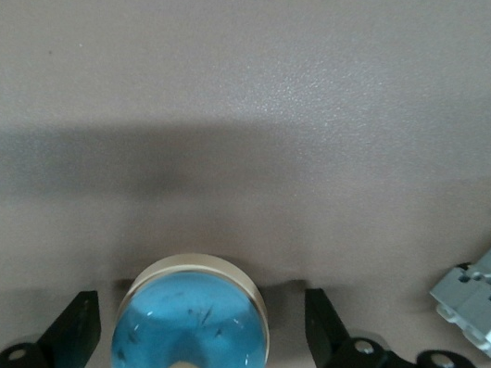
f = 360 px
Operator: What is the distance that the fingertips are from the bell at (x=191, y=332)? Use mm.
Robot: 43 millimeters
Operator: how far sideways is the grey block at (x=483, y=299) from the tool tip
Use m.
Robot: 0.103 meters to the right
